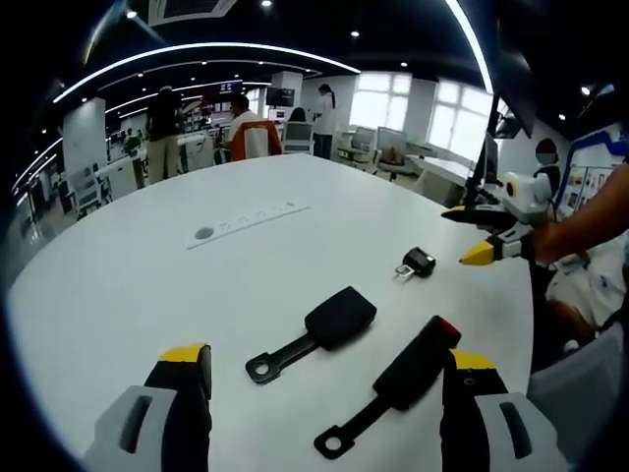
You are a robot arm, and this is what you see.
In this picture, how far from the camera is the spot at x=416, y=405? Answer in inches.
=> 6.2 inches
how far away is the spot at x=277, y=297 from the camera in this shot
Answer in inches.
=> 10.2 inches
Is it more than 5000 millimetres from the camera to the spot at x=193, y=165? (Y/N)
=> N
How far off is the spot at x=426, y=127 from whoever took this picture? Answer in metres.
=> 3.684 metres
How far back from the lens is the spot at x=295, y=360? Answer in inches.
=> 7.6 inches
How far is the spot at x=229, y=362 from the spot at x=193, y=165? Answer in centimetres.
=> 321.6 centimetres
